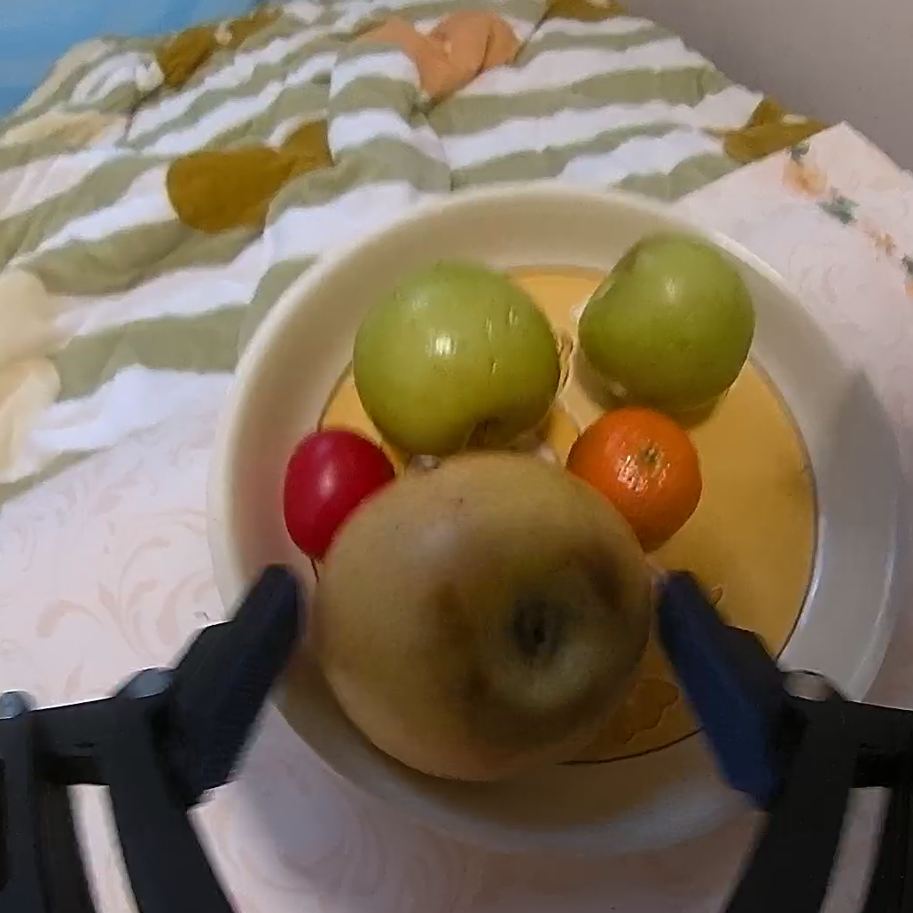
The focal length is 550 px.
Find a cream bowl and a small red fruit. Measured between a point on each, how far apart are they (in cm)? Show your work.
Cream bowl: pixel (270, 382), depth ≈ 14.5 cm
Small red fruit: pixel (331, 487), depth ≈ 13.0 cm
Offset across the image ≈ 3.5 cm
Depth offset = 14.5 − 13.0 = 1.5 cm
Straight-line distance = √(offset across the image² + depth offset²) = √(3.5² + 1.5²) = 3.8 cm
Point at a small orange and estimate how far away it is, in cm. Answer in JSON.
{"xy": [634, 463], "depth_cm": 13.1}
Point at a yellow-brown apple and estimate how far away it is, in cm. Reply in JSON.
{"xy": [485, 612], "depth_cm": 7.5}
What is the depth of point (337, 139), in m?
0.445
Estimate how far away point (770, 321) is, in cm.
17.3
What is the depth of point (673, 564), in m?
0.151
